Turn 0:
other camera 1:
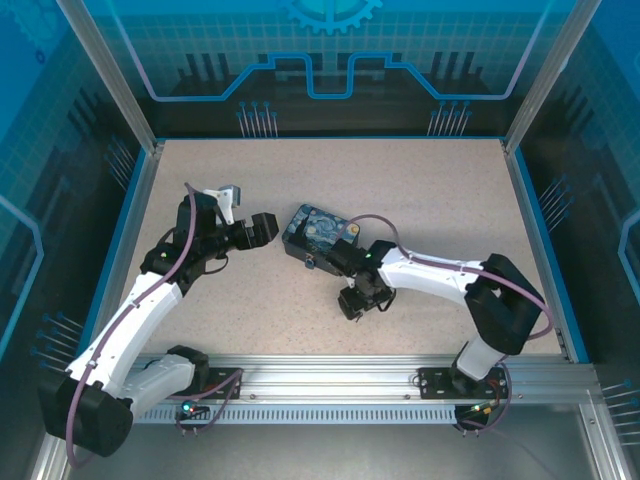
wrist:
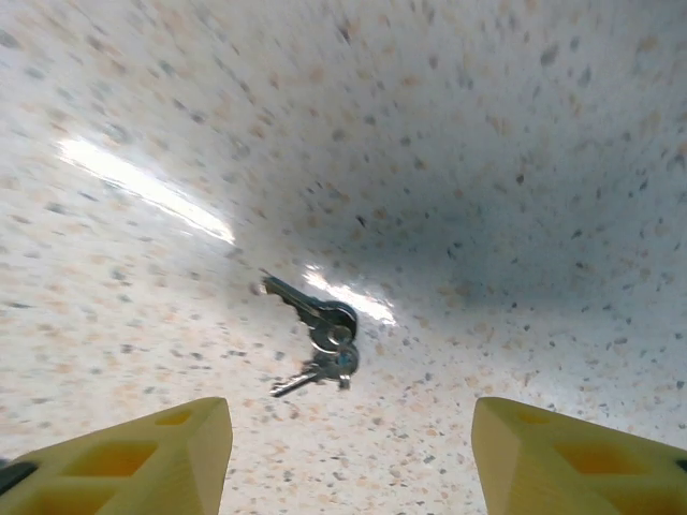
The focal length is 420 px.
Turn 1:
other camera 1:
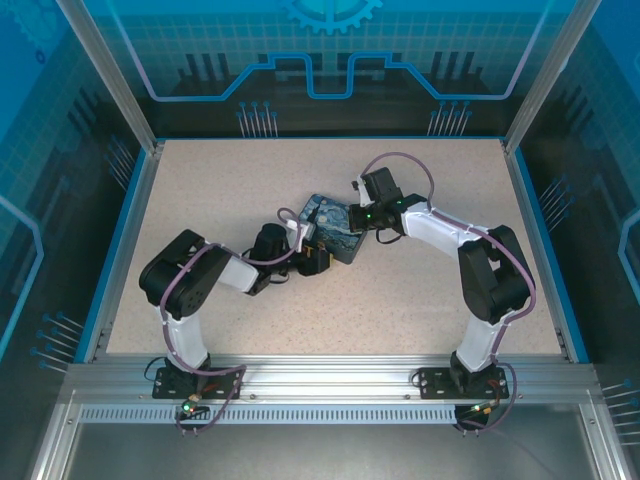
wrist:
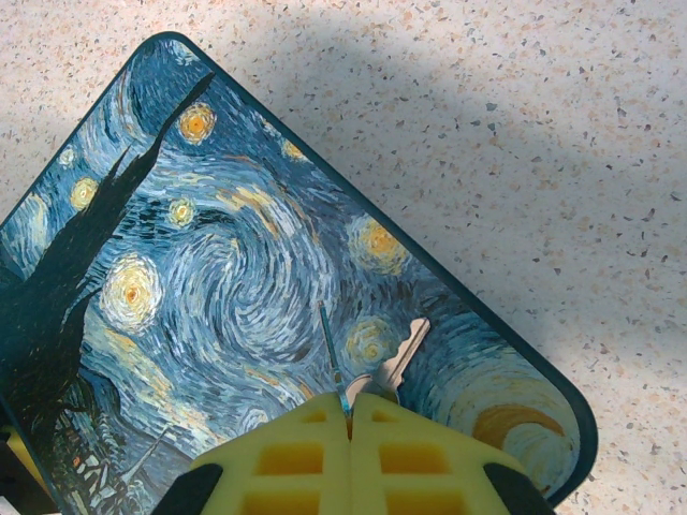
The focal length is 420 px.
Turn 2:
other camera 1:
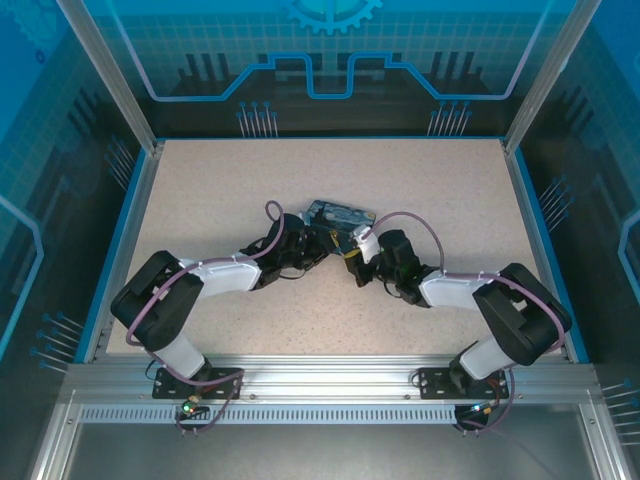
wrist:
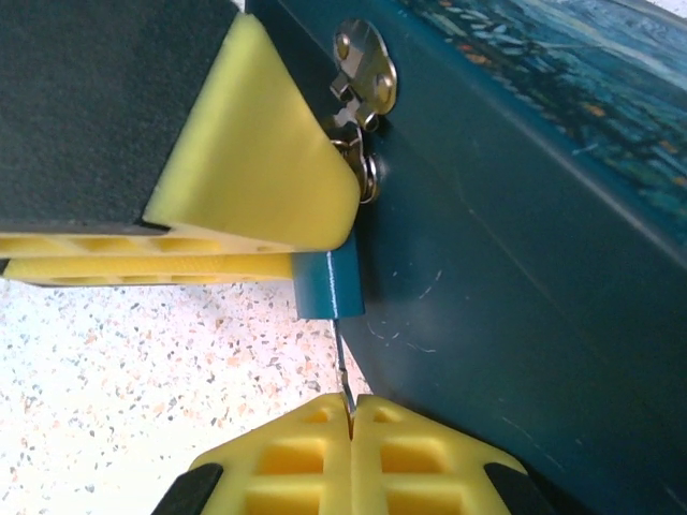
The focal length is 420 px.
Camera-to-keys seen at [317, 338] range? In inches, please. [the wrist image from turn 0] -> 5 inches.
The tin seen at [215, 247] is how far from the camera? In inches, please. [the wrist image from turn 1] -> 5 inches.
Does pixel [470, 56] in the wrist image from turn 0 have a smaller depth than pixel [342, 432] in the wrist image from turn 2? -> No.
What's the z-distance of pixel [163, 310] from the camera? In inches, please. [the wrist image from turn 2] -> 8 inches.
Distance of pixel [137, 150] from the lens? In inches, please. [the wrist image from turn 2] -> 2 inches.
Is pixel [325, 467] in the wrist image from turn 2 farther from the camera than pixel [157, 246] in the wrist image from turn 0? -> No.
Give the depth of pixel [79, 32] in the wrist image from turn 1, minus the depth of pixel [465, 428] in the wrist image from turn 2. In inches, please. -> 7 inches.
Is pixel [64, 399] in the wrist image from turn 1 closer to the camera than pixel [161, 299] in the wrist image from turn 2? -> Yes.
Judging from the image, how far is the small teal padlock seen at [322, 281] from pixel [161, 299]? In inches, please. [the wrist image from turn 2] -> 6 inches.
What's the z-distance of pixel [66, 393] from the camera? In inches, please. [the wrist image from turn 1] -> 5 inches.
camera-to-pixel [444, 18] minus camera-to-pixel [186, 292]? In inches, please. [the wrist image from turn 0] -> -1 inch.
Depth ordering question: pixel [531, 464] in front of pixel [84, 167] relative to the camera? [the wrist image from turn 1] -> Yes.
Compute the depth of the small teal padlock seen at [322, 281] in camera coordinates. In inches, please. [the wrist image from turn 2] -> 3 inches.
